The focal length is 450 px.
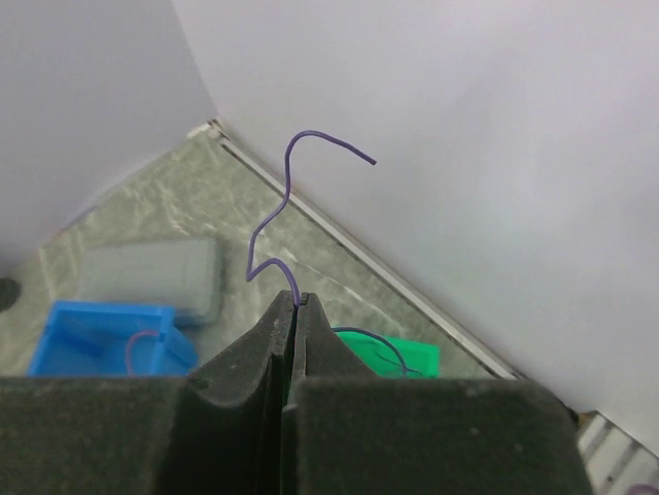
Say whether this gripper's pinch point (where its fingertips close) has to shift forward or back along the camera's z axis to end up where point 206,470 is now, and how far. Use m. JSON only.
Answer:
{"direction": "back", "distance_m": 0.106}

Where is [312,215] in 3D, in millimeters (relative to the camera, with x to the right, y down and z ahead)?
(-27, -49, 679)

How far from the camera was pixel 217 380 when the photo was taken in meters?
0.08

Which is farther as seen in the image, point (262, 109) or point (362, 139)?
point (262, 109)

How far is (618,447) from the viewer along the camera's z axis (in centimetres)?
50.3

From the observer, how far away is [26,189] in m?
0.62

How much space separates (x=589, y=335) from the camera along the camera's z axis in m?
0.42

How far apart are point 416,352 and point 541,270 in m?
0.16

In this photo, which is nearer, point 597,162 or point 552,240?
point 597,162

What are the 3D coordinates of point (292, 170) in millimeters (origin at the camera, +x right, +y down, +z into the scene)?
(-58, -120, 695)

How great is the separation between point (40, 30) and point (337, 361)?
2.008ft

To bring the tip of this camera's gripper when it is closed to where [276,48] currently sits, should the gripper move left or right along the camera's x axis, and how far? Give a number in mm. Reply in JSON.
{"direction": "left", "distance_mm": 48}

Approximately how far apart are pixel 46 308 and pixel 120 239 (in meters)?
0.14

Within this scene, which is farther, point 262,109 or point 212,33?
point 262,109

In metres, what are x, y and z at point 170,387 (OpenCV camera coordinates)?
(-0.012, 0.011, 0.033)

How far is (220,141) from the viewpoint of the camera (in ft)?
2.50

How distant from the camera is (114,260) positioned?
609mm

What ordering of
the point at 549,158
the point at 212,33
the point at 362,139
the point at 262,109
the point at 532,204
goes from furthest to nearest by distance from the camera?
the point at 262,109
the point at 212,33
the point at 362,139
the point at 532,204
the point at 549,158

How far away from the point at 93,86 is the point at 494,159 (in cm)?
53.8

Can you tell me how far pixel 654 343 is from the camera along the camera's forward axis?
36.8 cm

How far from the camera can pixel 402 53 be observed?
0.35 m

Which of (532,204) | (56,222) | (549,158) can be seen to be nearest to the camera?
(549,158)

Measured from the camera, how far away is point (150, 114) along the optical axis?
0.69 meters

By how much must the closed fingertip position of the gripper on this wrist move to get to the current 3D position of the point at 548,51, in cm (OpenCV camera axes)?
(13.9, -13.3, 11.4)

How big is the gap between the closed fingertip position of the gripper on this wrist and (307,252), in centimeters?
49.9

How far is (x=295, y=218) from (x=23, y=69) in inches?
15.48

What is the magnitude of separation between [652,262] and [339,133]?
0.32 meters
